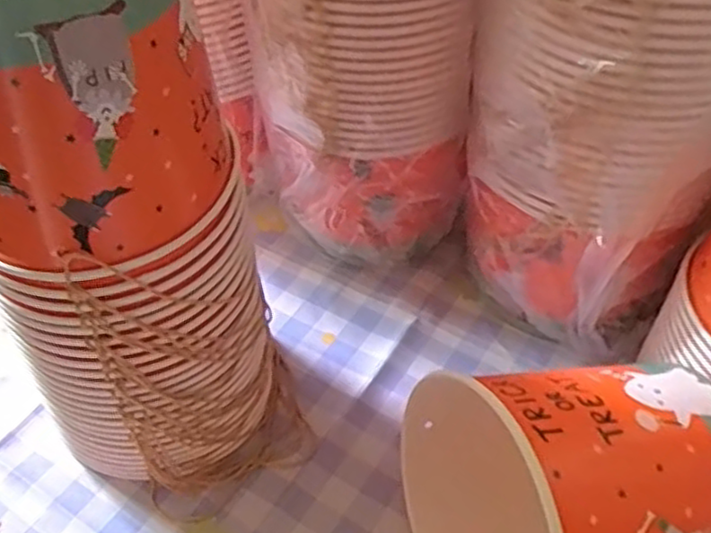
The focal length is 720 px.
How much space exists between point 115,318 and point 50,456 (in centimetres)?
19.5

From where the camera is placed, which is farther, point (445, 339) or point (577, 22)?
point (445, 339)

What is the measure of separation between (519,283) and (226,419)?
0.230m

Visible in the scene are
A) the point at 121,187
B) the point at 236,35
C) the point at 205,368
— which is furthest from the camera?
the point at 236,35

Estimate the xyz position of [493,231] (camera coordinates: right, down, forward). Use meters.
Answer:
(0.093, -0.024, 0.510)

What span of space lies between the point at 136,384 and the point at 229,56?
27.4 centimetres

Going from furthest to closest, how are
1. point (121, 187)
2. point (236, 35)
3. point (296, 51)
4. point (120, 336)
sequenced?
point (236, 35) → point (296, 51) → point (120, 336) → point (121, 187)

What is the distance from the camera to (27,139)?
11.67 inches

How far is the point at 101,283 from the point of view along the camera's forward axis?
0.348 metres

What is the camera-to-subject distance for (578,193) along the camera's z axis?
0.447m

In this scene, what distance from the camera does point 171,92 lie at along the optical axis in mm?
325

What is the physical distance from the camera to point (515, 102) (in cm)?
43.0

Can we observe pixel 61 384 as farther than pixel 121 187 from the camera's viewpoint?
Yes

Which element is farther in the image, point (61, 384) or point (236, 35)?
point (236, 35)

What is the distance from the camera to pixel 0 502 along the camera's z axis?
474 mm

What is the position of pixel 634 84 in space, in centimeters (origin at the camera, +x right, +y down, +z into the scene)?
(14.2, -9.4, 39.0)

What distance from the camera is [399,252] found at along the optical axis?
0.601 meters

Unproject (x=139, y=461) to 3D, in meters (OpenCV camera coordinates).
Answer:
(-0.145, 0.131, 0.468)

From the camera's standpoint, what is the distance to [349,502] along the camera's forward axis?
480 millimetres

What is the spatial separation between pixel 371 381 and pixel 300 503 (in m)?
0.113

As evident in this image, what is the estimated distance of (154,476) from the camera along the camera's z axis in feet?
1.530

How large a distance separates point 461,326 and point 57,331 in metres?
0.330

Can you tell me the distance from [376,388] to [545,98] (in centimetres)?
24.5
